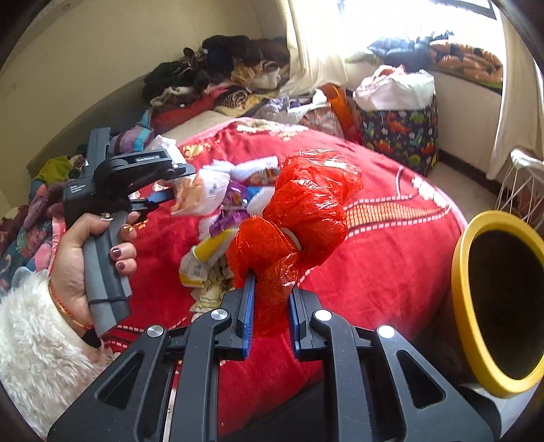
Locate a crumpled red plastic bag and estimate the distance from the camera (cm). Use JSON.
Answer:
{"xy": [306, 218], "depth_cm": 10.6}

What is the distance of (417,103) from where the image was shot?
2.332 ft

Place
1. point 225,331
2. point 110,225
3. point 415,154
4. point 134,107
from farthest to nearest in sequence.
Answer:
point 134,107
point 415,154
point 110,225
point 225,331

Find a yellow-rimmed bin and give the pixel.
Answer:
(466, 306)

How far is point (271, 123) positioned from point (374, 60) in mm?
1221

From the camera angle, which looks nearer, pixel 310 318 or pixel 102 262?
pixel 310 318

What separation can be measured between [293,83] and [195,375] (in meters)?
1.817

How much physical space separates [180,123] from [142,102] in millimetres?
682

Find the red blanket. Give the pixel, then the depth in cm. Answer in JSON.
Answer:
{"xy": [391, 258], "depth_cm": 20.5}

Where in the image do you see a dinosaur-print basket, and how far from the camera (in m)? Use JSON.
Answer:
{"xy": [401, 136], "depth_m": 0.881}

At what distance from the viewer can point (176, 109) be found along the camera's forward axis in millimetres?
1290

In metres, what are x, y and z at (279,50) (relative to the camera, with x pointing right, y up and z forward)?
(0.081, 1.525, 1.369)

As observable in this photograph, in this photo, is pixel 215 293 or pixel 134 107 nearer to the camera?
pixel 215 293

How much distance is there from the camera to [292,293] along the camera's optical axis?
0.097 m

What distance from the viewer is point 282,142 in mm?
465

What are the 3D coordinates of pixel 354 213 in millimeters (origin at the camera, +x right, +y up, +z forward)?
(109, 12, 259)

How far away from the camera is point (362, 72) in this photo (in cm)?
119.2

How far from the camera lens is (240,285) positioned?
0.113m

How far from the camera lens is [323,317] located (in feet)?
0.244

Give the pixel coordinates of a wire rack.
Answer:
(524, 184)

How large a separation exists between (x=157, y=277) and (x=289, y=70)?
6.008 feet

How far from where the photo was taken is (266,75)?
1.392 m
